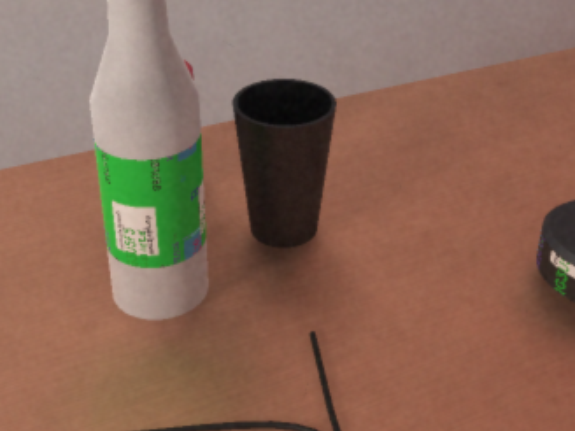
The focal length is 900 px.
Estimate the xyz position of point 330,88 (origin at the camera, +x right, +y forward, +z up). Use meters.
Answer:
(0.052, 1.082, 0.155)

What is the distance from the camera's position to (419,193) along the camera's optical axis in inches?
26.58

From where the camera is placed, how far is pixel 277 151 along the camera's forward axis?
0.566 m

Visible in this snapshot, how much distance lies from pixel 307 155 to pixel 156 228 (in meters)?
0.110

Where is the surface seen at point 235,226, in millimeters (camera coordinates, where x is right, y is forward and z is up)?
(-36, 640, -7)

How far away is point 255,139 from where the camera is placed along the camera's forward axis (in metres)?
0.567

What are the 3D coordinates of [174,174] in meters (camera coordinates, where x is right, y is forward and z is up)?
(-0.063, 0.507, 0.023)

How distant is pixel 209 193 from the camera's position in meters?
0.674

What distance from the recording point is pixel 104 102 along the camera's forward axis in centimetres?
48.6

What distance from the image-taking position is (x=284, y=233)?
24.10 inches

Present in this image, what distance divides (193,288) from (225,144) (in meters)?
0.198

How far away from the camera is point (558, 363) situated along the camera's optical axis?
1.738 ft

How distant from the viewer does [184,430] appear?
48.8 cm

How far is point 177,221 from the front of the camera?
1.727 feet
